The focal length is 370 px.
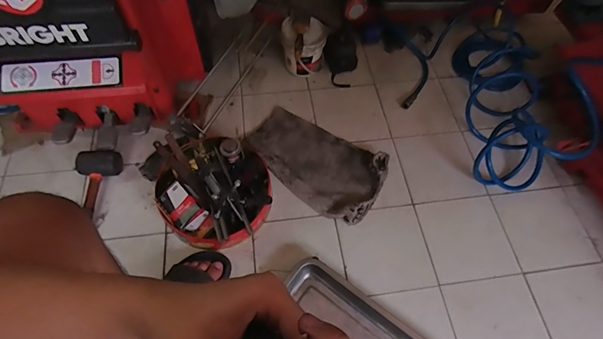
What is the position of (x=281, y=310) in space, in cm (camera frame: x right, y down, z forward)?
(-1.3, 9.1, 24.0)

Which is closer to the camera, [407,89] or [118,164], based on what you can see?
[118,164]

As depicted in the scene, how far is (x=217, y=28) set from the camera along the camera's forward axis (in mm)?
1250

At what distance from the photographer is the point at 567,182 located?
96.0 centimetres

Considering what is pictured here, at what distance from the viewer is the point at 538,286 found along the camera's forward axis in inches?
32.03

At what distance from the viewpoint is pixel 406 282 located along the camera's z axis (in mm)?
814

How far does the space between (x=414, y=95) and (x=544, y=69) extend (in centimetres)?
38.4

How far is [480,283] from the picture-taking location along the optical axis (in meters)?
0.817

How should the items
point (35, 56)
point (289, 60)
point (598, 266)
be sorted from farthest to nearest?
1. point (289, 60)
2. point (598, 266)
3. point (35, 56)

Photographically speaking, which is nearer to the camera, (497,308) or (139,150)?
(497,308)

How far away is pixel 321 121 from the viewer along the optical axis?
1034mm

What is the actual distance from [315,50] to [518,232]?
2.264 feet

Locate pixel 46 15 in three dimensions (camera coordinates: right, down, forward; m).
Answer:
(-0.463, -0.280, 0.674)

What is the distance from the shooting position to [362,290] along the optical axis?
2.634 feet

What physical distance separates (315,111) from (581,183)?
0.709 metres

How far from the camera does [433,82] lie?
1.106 meters

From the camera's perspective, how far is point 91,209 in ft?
2.835

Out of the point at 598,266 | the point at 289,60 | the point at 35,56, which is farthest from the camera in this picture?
the point at 289,60

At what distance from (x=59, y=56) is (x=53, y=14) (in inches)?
3.94

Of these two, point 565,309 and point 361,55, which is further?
point 361,55

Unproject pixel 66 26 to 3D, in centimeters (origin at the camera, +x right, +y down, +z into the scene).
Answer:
(-44.2, -26.9, 69.9)

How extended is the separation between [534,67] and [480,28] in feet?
0.686

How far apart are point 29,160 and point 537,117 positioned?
135.5 centimetres
